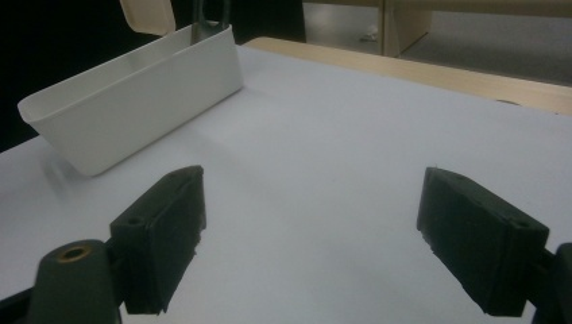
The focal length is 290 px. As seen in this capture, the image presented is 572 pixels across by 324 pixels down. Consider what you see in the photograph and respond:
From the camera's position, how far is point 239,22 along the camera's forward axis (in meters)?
1.236

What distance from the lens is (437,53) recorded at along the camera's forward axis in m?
1.828

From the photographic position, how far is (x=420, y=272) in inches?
8.28

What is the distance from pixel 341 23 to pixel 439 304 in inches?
105.77

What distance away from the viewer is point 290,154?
0.333m

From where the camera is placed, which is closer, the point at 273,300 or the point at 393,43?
the point at 273,300

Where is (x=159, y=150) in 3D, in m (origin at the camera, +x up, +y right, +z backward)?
(0.015, -0.166, -0.387)

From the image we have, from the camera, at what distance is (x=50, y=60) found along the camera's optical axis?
2.494 feet

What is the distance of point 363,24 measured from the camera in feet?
7.894

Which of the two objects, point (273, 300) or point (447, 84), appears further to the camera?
point (447, 84)

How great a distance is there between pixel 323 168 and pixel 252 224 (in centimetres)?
9.4

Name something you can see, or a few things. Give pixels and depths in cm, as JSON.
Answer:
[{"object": "bin", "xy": [135, 95], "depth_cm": 35.7}]

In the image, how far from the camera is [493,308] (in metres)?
0.068

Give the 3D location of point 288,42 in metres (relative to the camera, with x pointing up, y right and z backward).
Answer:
(0.263, 0.006, -0.645)

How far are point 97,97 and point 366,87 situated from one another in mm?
336

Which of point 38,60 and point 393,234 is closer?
point 393,234

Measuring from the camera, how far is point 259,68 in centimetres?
51.9

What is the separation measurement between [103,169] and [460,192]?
40.2 centimetres
